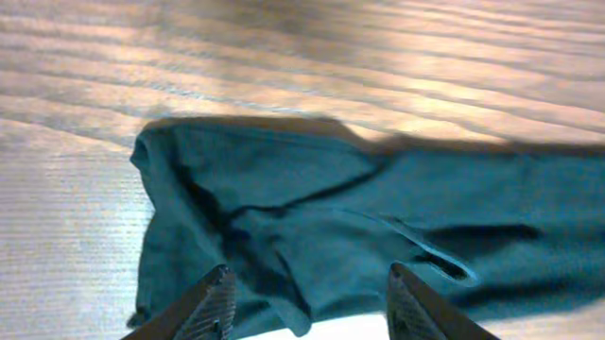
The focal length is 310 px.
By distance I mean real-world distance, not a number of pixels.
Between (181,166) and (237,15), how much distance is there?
9.3cm

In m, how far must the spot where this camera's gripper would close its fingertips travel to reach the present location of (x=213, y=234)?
0.106

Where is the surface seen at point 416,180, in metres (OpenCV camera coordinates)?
(0.074, 0.007, 0.204)

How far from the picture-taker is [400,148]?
0.206m

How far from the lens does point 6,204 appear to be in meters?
0.174

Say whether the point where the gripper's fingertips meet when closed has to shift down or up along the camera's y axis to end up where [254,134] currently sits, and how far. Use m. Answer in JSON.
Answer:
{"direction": "up", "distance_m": 0.056}

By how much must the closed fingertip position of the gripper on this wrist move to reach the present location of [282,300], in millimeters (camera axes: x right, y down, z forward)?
(-14, 51, 105)

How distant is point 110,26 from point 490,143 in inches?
9.86

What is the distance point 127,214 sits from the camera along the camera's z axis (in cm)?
18.6

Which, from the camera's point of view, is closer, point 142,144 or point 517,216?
point 142,144

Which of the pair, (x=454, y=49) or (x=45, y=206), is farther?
(x=454, y=49)

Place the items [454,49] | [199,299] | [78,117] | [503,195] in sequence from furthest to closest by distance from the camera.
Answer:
[503,195], [454,49], [78,117], [199,299]

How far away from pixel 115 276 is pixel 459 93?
25.4 centimetres

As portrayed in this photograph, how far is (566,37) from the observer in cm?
21.0

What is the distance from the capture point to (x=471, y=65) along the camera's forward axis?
203 millimetres

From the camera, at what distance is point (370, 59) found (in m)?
0.192

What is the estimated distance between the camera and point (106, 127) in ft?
0.574

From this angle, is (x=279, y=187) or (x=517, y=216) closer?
(x=279, y=187)

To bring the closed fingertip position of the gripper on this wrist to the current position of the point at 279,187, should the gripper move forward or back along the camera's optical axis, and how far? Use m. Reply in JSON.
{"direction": "forward", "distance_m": 0.095}

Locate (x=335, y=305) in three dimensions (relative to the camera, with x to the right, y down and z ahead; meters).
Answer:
(0.022, 0.096, 0.219)

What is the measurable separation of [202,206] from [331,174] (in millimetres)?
82

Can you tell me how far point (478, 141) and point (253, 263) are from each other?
0.577 ft

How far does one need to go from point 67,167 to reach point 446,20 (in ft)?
0.812

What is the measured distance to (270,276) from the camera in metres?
0.201

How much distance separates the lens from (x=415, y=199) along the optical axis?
208mm

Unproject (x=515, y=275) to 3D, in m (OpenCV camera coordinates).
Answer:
(0.164, 0.081, 0.236)

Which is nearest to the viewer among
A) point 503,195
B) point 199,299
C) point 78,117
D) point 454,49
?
point 199,299
